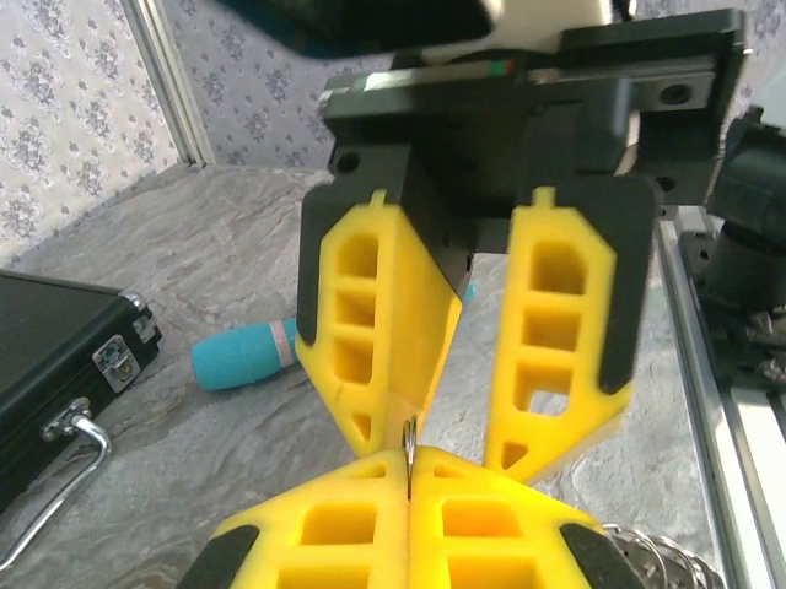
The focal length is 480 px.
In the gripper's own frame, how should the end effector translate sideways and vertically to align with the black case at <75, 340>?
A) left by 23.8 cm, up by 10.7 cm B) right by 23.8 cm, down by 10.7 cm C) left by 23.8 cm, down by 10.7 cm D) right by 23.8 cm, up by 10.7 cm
C) left by 23.8 cm, down by 10.7 cm
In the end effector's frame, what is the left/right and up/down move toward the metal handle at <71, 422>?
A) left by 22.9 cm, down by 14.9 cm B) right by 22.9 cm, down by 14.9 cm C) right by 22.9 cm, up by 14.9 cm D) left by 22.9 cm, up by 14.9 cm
A) left by 22.9 cm, down by 14.9 cm
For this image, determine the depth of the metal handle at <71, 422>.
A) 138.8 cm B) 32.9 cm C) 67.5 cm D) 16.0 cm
B) 32.9 cm
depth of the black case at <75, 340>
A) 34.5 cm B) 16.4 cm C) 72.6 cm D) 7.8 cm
A) 34.5 cm
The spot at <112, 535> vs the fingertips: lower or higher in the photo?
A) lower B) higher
A) lower
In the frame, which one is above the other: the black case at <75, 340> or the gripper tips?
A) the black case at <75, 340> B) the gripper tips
A) the black case at <75, 340>
